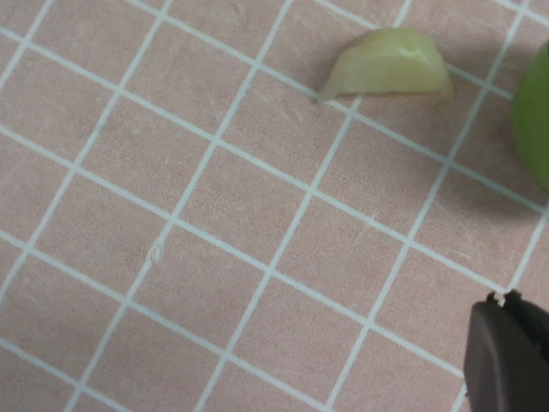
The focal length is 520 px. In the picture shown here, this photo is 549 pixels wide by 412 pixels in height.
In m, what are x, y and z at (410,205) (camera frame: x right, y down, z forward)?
(0.061, 0.000, 0.228)

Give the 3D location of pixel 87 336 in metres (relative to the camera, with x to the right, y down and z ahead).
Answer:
(-0.080, 0.056, 0.225)

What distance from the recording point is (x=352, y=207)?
0.229 meters

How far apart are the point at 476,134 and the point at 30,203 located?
0.200 m

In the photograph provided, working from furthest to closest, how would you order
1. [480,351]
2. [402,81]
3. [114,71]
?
[114,71], [402,81], [480,351]

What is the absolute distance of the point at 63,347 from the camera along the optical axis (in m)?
0.224

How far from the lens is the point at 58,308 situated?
226 millimetres

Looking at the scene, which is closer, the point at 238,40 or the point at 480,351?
the point at 480,351

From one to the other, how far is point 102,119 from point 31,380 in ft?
0.380

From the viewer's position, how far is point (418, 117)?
0.233 m

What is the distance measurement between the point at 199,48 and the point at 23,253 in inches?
4.66

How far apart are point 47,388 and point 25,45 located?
0.496 feet

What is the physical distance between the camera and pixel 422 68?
21.2 cm

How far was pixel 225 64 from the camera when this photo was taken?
23.8cm

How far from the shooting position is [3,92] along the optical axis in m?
0.239

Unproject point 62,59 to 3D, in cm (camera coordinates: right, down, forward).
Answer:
(-9.5, -6.6, 24.0)

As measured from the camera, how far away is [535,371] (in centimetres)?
8.2

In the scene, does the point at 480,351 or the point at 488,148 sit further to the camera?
the point at 488,148

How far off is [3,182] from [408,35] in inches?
7.27

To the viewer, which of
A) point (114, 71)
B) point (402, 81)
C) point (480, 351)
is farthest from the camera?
point (114, 71)

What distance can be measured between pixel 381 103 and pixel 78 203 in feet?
0.465

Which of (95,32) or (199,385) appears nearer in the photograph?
(199,385)

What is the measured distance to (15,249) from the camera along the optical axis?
23.0cm
